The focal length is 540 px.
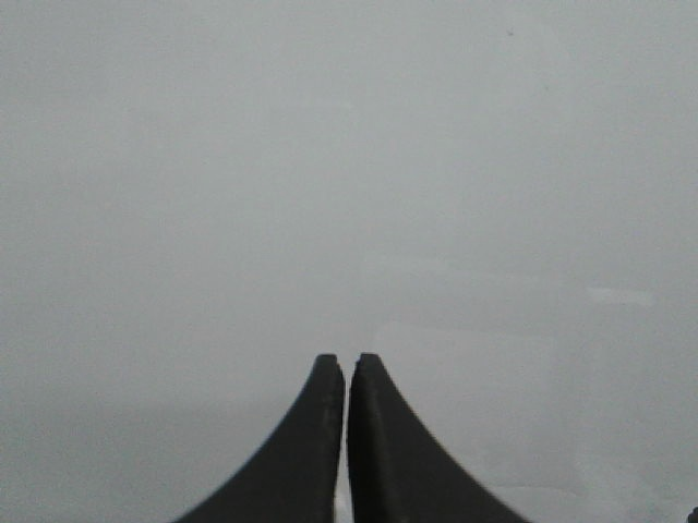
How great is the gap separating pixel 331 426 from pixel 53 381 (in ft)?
0.630

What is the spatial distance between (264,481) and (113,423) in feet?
0.631

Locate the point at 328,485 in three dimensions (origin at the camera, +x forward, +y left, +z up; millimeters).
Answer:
(69, 3, -31)

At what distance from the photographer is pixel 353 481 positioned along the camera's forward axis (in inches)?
3.88

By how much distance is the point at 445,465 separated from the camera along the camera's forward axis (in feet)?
0.244

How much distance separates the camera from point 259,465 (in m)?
0.072

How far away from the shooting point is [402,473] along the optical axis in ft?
0.234

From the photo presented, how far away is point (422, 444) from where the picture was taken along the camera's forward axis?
3.14 inches

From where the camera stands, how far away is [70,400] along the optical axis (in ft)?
0.754

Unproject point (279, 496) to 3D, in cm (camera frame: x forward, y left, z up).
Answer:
(6.5, 0.8, -3.1)

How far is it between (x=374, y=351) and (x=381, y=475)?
0.552 ft

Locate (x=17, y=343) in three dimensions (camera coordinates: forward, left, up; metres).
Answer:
(0.227, 0.139, -0.044)

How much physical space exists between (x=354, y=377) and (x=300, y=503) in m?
0.041

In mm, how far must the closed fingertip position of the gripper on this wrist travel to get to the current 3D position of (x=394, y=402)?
25

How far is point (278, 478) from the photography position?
0.227 feet

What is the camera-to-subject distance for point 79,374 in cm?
22.9

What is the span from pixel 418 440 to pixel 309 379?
0.97 inches

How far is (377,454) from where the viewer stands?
0.077 m
